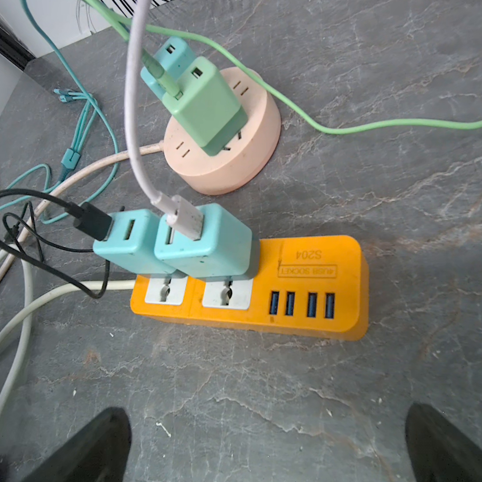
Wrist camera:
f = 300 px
The gripper tips — how far from the orange power strip? Round it.
0.07 metres.
Estimate how much forward motion is left before the fingertips come level with the teal charger located at (218,256). Round it.
0.07 metres.
Move the jaws to point at the teal charger located at (218,256): how far each way? Round it.
Left 0.02 metres and up 0.02 metres.
